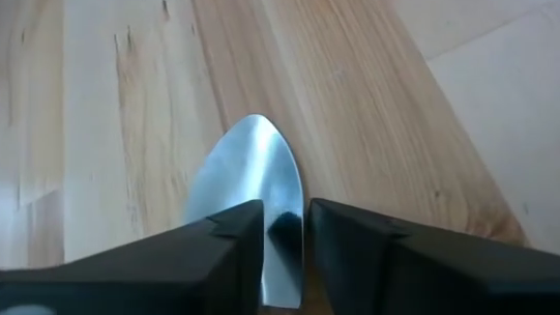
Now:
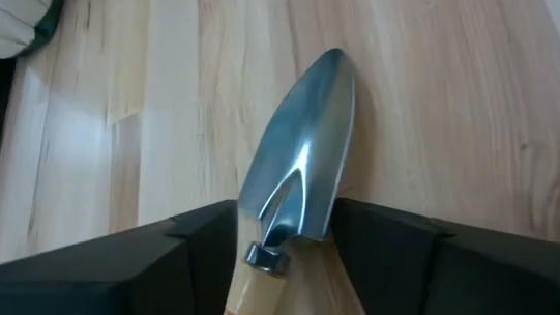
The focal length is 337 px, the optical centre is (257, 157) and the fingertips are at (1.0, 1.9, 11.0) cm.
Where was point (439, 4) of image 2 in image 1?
[346, 69]
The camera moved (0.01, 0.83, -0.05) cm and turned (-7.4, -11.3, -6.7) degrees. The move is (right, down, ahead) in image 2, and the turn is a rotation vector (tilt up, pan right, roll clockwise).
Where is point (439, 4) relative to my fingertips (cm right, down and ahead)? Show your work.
Match in image 1: (346, 69)
Lens distortion: small
Corrected for the turn = (346, 69) rotated by (7.4, 11.3, 6.7) degrees = (442, 28)
Disparity in y = 28 - 4 = 24 px
Pixels from centre = 28 - 157 = -129 px
Depth = (focal length × move down - pixels from centre × move ahead) / disparity = (337 × 0.83 - (-129) × (-0.05)) / 24 = (279.71 - 6.45) / 24 = 273.26 / 24 = 11.4 cm
Right of the camera = (x - centre x) × depth / focal length = (439 - 257) × 11.4 / 337 = 6.2 cm
Down from the camera = (y - centre y) × depth / focal length = (4 - 157) × 11.4 / 337 = -5.2 cm
From the fingertips = (right, down, depth) - fingertips = (6.2, -5.2, 11.4) - (1.0, 1.9, 11.0) = (5.2, -7.1, 0.4) cm
Would the fingertips close on that exact spot? no
